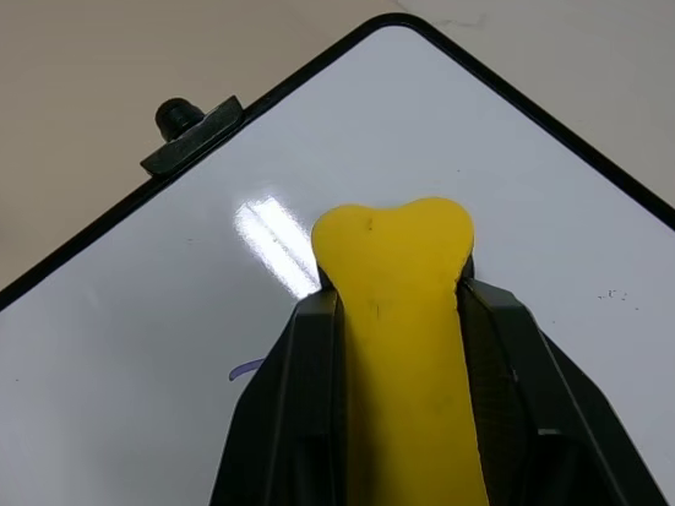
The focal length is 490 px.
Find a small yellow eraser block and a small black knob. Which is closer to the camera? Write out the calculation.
Small yellow eraser block: at (392, 262), depth ≈ 10.0 cm
Small black knob: at (178, 115), depth ≈ 13.2 cm
Compare the depths: 10.0 < 13.2
Closer to the camera: small yellow eraser block
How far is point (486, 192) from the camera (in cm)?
12.4
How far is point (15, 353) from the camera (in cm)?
11.8
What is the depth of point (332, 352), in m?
0.075
